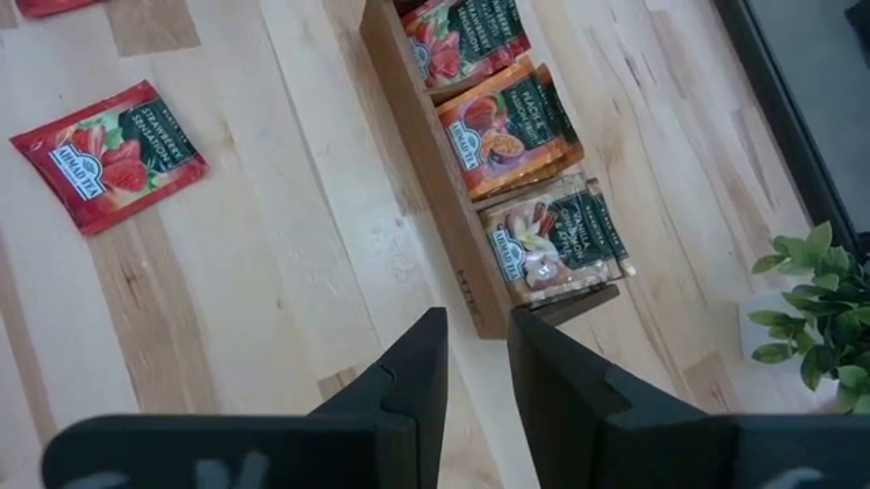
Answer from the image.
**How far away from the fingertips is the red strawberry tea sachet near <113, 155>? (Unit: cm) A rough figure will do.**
about 25 cm

